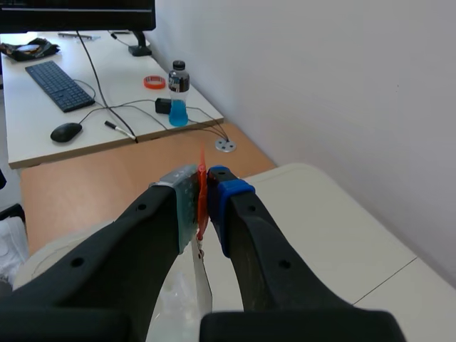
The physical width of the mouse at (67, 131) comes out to 5.4 centimeters.
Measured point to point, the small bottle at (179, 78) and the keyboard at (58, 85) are 55.3 centimeters apart.
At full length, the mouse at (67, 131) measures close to 8.8 centimeters.
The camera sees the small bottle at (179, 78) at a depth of 89.0 centimeters.
